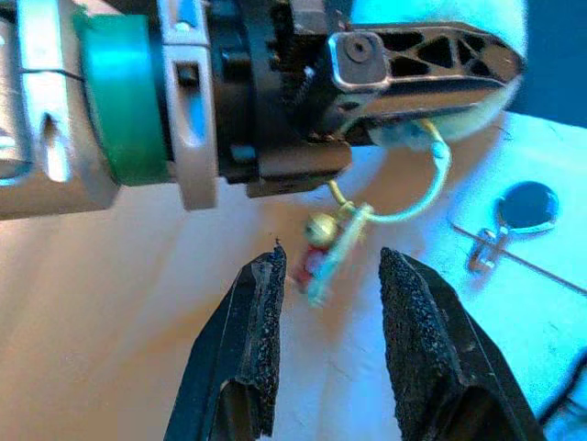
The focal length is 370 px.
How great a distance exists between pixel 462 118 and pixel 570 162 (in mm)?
51

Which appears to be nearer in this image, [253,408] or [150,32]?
[253,408]

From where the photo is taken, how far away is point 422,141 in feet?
0.42

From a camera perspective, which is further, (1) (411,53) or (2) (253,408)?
(1) (411,53)

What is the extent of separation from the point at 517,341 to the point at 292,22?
0.420 feet

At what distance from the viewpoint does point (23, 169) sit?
0.275 feet

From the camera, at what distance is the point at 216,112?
0.322 ft

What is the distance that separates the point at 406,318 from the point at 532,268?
80 mm

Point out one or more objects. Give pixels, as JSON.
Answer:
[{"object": "keys", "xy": [329, 248]}]

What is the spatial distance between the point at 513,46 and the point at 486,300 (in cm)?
8.9

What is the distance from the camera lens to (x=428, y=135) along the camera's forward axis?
12.5 cm

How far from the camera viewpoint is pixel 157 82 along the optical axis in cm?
9.1

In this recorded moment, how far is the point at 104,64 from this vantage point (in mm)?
87

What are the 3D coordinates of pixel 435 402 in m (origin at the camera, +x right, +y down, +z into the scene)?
(0.026, 0.034, 0.068)

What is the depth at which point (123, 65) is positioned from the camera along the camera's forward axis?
3.48 inches

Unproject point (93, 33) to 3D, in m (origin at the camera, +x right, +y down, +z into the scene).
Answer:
(-0.048, -0.043, 0.088)

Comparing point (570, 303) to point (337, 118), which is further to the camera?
point (570, 303)

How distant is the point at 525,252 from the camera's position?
0.14 m
